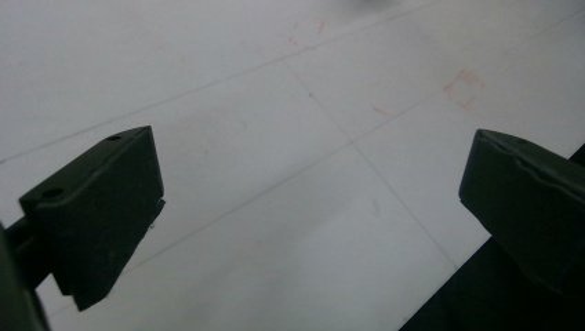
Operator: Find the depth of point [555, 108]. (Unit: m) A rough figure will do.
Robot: Point [555, 108] sits about 0.28 meters away.
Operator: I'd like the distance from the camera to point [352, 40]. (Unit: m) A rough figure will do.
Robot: Depth: 0.27 meters.
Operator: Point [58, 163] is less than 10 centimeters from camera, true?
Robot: no
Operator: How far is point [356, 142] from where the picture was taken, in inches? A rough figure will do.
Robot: Estimated at 9 inches.
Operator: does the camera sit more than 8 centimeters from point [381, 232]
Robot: yes
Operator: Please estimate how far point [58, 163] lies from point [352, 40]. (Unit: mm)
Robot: They're about 244 millimeters apart.
